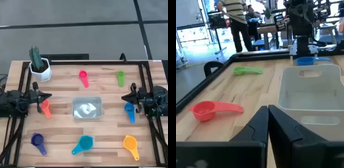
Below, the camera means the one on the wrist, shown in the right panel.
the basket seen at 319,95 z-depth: 42.6 cm.
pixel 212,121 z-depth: 39.2 cm.
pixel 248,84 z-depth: 57.5 cm.
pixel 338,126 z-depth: 25.5 cm.
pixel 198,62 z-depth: 436.5 cm.
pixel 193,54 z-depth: 480.8 cm.
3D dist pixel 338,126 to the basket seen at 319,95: 17.9 cm.
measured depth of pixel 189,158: 3.5 cm.
